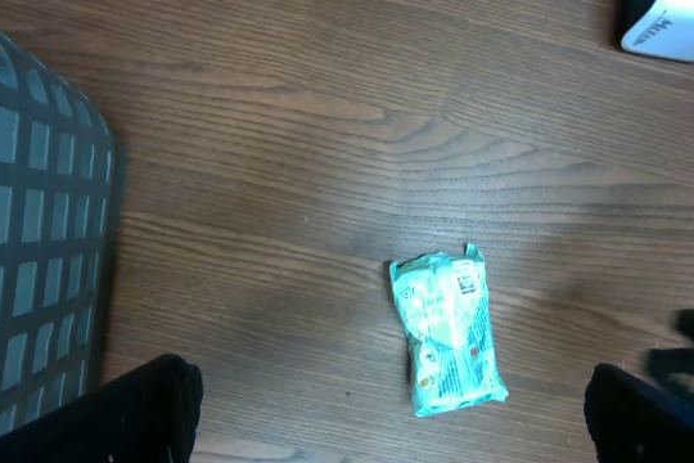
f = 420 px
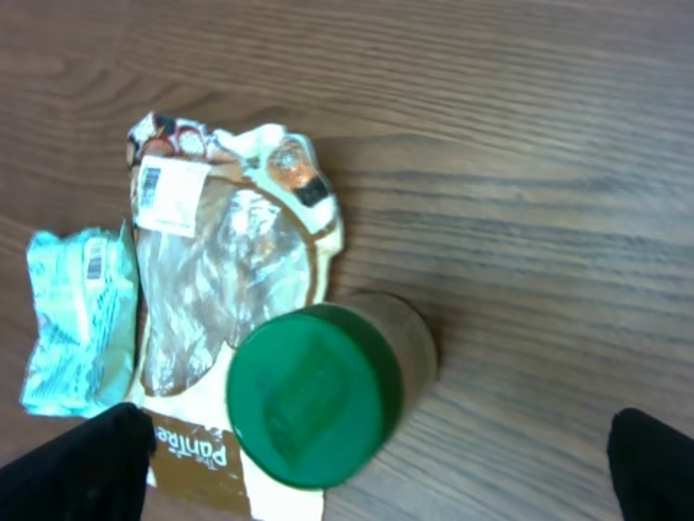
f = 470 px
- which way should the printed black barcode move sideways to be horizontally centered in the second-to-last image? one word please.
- left
